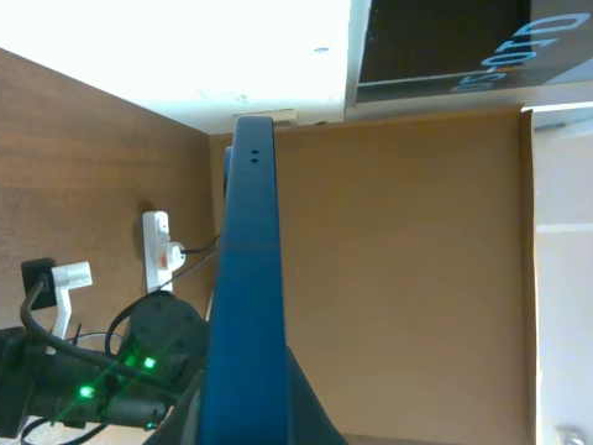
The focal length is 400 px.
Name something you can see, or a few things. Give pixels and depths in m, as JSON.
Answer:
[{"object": "socket", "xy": [156, 252], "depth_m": 0.692}, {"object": "dark panel", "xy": [457, 51], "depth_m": 0.726}, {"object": "edge-on phone", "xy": [251, 284], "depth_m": 0.084}]

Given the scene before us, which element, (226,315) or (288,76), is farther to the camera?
(288,76)

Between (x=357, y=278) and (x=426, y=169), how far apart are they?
1.052ft

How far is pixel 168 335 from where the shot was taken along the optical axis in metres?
0.290

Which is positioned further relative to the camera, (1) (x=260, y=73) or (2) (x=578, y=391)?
(2) (x=578, y=391)

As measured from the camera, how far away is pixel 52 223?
1.536 ft

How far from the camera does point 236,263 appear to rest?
0.288ft

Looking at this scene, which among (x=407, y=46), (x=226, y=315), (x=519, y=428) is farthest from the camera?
(x=519, y=428)

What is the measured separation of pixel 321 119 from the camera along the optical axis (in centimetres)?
99.5

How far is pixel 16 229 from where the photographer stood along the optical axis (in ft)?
1.349

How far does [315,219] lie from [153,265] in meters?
0.488

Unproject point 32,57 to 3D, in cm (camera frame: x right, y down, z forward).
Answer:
(-30.7, -19.2, 43.7)

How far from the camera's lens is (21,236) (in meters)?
0.419

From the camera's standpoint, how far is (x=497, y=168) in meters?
1.002

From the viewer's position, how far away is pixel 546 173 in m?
2.295

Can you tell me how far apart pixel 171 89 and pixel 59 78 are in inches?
6.62

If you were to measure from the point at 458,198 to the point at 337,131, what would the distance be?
0.339 meters

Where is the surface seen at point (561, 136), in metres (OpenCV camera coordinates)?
(1.373, -0.447, 2.205)
